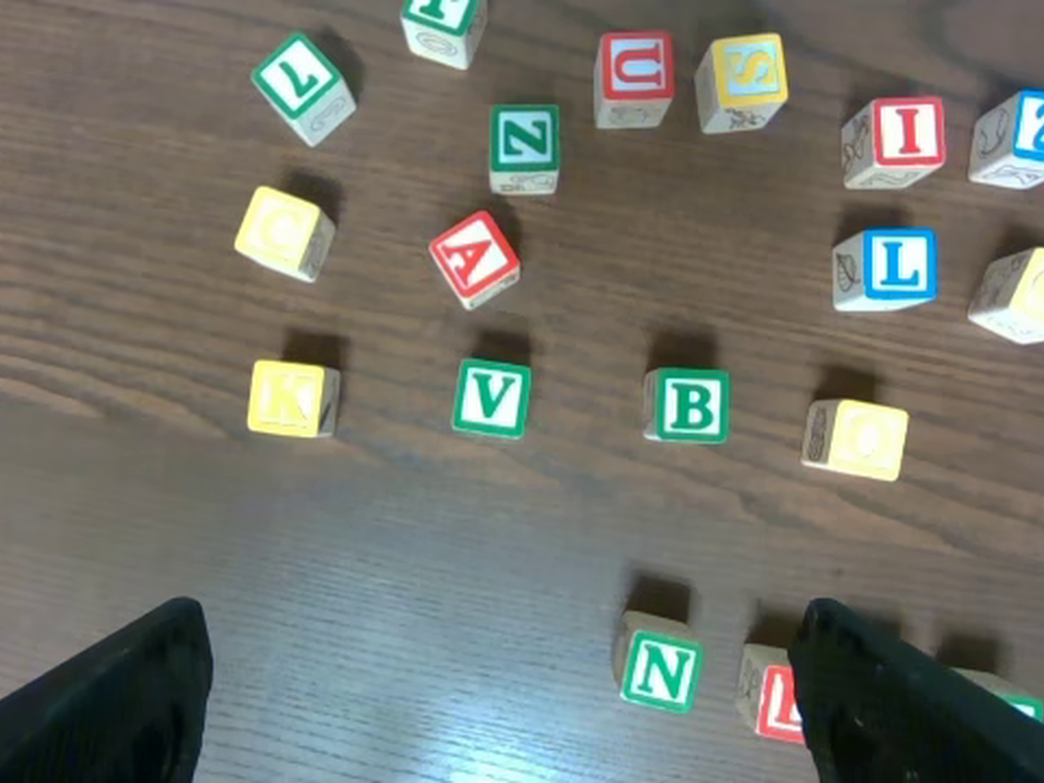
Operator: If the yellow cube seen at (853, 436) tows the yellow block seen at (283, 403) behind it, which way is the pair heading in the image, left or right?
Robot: right
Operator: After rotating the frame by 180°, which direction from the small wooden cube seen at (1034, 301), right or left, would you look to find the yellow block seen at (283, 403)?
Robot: right
